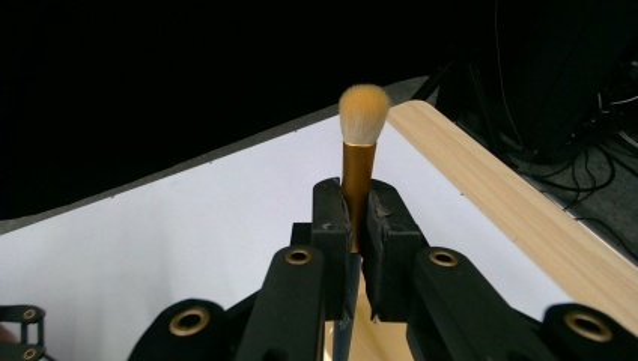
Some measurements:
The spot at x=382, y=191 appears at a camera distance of 92 millimetres.
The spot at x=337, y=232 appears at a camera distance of 75 millimetres.
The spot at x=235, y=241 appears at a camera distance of 356 millimetres.
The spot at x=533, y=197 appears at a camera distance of 394 millimetres.
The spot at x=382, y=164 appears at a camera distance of 415 millimetres.
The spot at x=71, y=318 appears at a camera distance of 310 millimetres.
